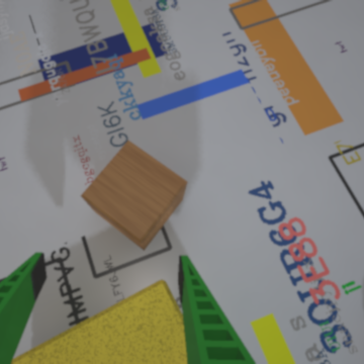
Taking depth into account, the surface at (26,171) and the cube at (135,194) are 0.091 m apart.
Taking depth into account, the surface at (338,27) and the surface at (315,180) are 0.128 m apart.
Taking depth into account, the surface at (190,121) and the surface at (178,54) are 0.057 m apart.
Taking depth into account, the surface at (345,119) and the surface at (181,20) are 0.141 m apart.
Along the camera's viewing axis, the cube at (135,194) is 0.166 m out.
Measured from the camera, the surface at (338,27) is 0.259 m away.
